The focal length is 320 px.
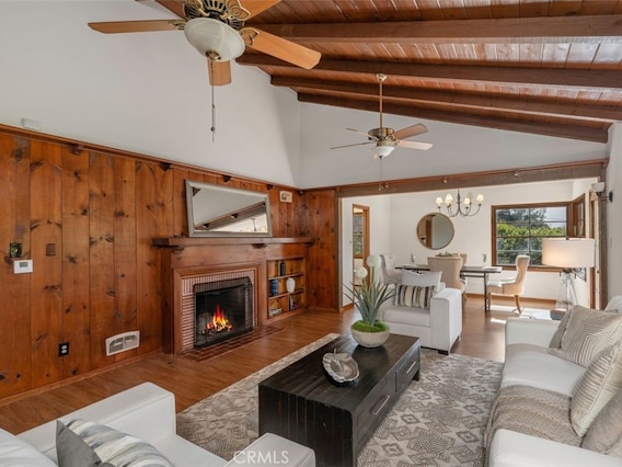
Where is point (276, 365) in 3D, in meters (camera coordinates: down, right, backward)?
(1.40, -0.36, -3.42)

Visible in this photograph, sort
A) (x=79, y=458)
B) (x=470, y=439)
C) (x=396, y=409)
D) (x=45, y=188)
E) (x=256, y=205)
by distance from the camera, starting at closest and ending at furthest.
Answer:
(x=79, y=458)
(x=470, y=439)
(x=396, y=409)
(x=45, y=188)
(x=256, y=205)

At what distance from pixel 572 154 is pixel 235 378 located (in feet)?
15.5

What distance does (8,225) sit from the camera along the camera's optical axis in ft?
9.11

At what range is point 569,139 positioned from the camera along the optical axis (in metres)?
3.89

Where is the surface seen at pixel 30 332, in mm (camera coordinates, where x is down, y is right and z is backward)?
(868, -2452, -2916)

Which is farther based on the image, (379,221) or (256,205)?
(379,221)

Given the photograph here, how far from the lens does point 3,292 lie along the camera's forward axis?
276 cm

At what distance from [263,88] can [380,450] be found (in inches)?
205

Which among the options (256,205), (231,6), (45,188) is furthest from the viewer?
(256,205)

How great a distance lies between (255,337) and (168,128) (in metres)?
2.89

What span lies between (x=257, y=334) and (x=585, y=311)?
3655mm

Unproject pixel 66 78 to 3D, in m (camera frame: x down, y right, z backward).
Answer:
(-1.45, -2.29, -3.11)

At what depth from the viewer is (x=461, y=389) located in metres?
2.74

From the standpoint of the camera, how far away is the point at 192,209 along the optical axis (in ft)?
13.8

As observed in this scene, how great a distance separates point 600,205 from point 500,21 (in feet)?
9.32

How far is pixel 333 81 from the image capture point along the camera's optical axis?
15.3 feet

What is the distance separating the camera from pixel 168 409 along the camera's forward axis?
156cm

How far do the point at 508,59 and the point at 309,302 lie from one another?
4.77m

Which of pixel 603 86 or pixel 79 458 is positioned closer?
pixel 79 458

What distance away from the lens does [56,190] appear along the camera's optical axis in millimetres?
3070

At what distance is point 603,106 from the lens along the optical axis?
3091 millimetres

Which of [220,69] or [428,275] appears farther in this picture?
[428,275]
